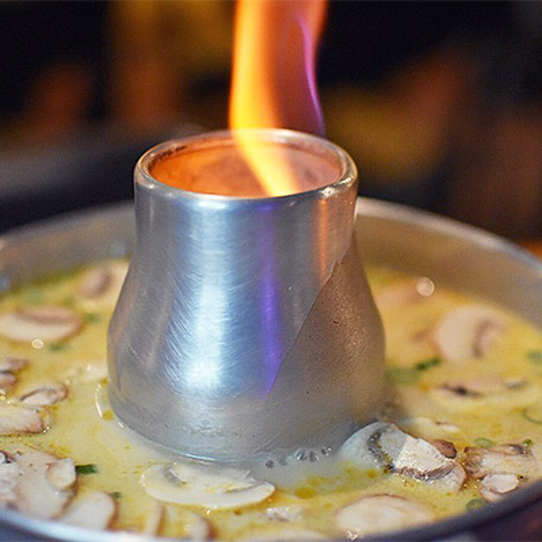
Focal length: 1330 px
Operator: Let me know whether the steam vent opening is farther from the camera than 40 inches.
[1] No [2] Yes
Robot: 1
Operator: Which of the point at (199, 446) or the point at (531, 374) is the shorter distance from the camera?
[1] the point at (531, 374) [2] the point at (199, 446)
Robot: 2
Operator: Please report the distance between the lens and the mushroom slice seen at (203, 485).
[1] 10.6 inches [2] 15.4 inches
Robot: 2
Operator: please estimate depth for the point at (271, 332)
[1] 15.3 inches [2] 7.1 inches
Robot: 1
Operator: Is the separation between the point at (381, 436) and the camera under 39 inches?
[1] Yes [2] No
Robot: 1
